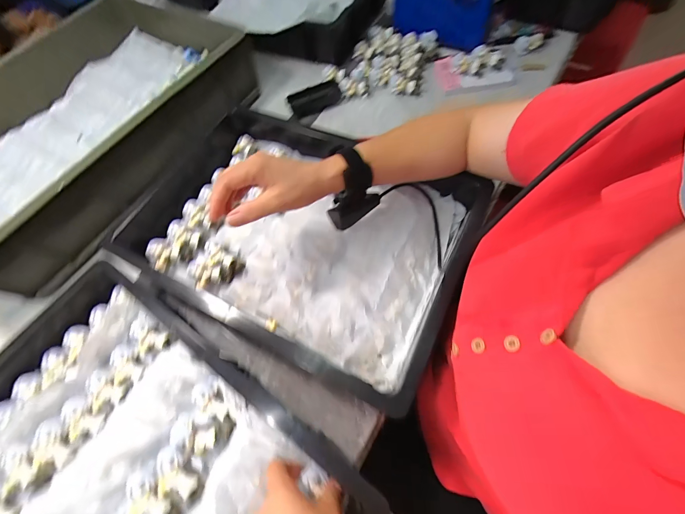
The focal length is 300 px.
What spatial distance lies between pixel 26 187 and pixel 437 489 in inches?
32.77

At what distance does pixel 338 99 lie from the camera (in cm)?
59.8

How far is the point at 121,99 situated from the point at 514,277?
2.608 ft

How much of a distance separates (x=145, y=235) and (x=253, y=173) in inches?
10.63

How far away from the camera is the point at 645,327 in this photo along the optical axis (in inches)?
6.58

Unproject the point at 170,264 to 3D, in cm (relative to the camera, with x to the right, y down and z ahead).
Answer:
(-25.4, 1.1, 43.5)

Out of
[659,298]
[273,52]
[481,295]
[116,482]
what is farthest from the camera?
[273,52]

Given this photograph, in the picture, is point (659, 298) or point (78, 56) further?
point (78, 56)

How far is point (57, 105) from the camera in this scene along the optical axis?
0.623 metres

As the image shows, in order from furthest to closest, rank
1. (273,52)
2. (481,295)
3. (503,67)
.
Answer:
(273,52) > (503,67) > (481,295)

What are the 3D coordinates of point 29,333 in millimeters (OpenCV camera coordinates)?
(-406, 99, 383)

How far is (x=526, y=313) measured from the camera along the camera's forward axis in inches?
8.66

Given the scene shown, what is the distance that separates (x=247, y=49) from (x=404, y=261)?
19.02 inches

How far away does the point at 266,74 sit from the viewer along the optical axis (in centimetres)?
60.9

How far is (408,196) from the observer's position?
0.434 metres

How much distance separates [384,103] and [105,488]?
684mm

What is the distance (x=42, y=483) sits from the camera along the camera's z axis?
1.041 ft

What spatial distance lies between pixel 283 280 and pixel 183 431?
8.04 inches

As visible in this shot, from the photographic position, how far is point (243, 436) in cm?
30.3

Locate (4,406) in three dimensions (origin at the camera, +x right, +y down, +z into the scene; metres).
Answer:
(-0.396, 0.175, 0.347)

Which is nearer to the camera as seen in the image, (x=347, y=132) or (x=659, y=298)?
(x=659, y=298)

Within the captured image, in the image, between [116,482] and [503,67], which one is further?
[503,67]

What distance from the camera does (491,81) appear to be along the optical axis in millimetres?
528
